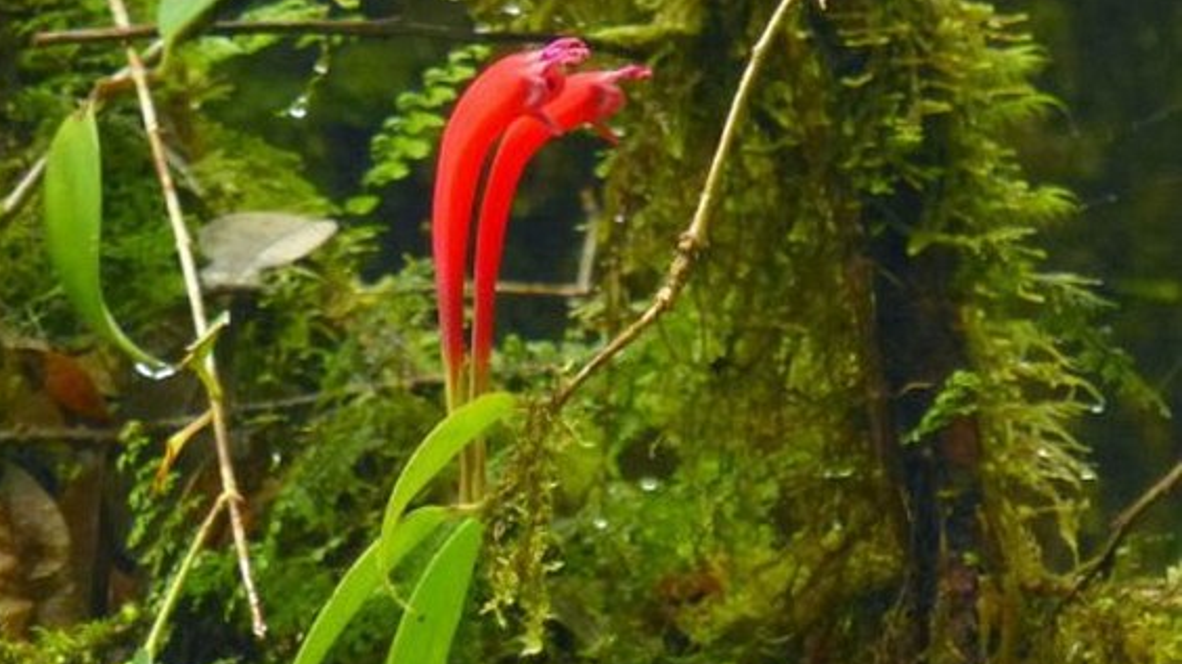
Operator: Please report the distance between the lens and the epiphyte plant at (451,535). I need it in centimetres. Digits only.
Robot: 56.3
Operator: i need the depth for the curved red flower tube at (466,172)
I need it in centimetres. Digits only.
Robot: 61.1
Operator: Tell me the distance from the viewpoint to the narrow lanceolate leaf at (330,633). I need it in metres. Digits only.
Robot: 0.561
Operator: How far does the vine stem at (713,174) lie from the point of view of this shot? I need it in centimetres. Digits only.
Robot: 59.3
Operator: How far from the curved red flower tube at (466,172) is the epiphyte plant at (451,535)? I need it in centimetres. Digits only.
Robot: 8.3
